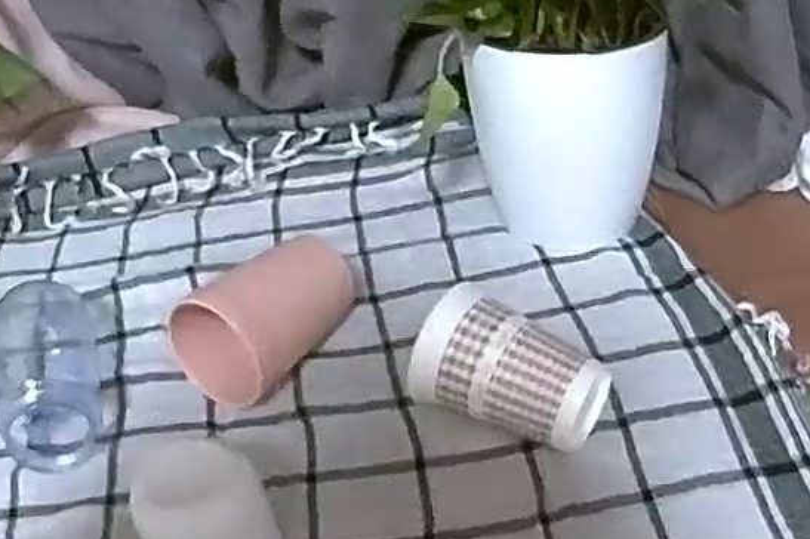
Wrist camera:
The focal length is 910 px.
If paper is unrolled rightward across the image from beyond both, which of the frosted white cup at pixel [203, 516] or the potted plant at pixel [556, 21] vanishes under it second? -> The potted plant
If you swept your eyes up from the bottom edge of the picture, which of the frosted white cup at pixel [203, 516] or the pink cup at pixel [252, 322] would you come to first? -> The frosted white cup
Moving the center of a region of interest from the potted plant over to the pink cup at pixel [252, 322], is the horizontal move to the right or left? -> Left
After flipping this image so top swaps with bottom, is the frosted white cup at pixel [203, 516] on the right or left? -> Left
